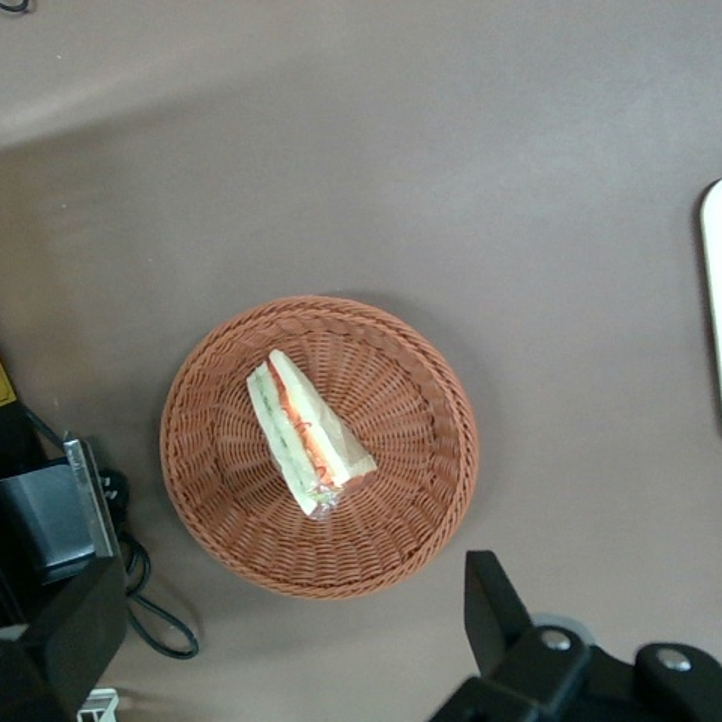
[request] Is 10 in of forward travel too little to carry the fingertips to the point where they line up with the basket at (372, 367)? True or false?
[reply] true
[request] Relative to the sandwich at (318, 455), is the gripper on the right or the left in this photo?
[reply] right
[request] What 3D move in camera directions (left/right, up/down, forward/back) takes the sandwich at (318, 455) to the position of the basket at (372, 367)?
[reply] right: 1.7 in; up: 2.8 in; forward: 3.4 in
